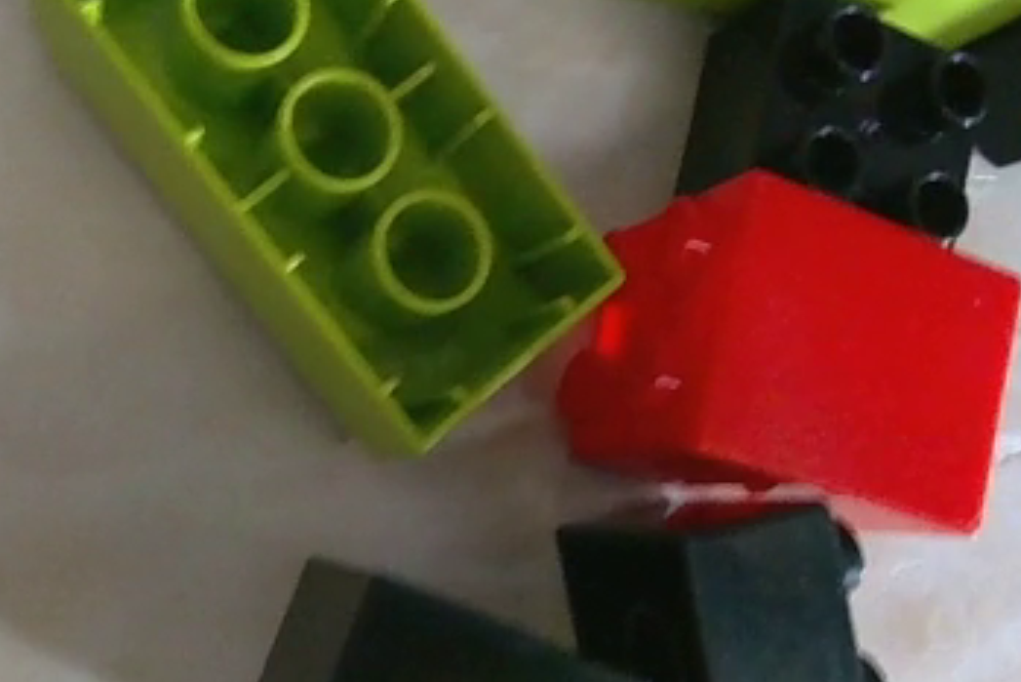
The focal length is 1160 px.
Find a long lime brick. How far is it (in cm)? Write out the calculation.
Pixel: (235, 24)
Edge pixels: (190, 228), (443, 38)
Size in pixels = √((443 - 190)² + (228 - 38)²) = 316 px
Physical size ≈ 3.4 cm
Distance from the camera = focal length · physical size / size in pixels = 1160 · 3.4 / 316 = 12.5 cm
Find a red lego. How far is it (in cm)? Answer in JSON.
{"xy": [785, 341], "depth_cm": 12.4}
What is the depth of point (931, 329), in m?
0.129
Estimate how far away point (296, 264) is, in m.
0.116
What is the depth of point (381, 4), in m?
0.123
